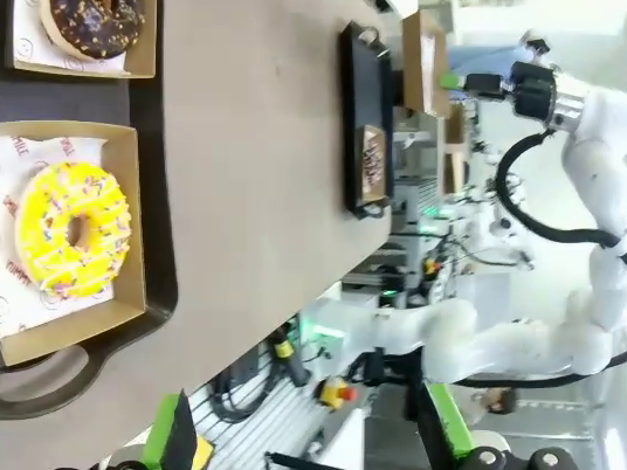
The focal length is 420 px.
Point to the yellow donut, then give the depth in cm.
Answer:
(74, 230), 26.7 cm

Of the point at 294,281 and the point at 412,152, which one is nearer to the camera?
the point at 294,281

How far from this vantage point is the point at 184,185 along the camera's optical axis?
41.5 centimetres

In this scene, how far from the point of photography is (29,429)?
9.47 inches

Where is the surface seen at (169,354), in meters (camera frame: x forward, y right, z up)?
(0.393, -0.144, -0.118)

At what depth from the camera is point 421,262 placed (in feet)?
8.85

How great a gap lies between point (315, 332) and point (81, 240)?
0.80 m

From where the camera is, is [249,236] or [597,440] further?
[597,440]

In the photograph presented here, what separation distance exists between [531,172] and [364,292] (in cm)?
235.5

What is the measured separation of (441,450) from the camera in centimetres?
10.6

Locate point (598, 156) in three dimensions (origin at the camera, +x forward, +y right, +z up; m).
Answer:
(0.545, 0.437, 0.128)

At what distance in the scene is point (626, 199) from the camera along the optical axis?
0.52m

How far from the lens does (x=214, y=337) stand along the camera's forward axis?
46.2 cm

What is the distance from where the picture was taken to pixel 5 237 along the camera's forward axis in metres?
0.23

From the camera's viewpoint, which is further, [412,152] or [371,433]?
[371,433]

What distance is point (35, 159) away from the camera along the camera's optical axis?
0.24 metres

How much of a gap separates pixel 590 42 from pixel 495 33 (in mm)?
972

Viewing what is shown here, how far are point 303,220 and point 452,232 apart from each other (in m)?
2.73
